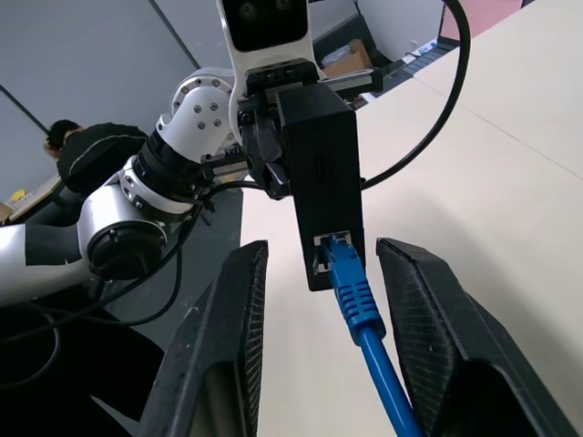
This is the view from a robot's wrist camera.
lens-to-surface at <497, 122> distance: 44 cm
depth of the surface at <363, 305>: 8 cm
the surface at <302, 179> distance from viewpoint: 12 cm
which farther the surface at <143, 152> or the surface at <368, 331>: the surface at <143, 152>
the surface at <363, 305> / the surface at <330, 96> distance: 7 cm
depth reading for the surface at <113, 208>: 30 cm
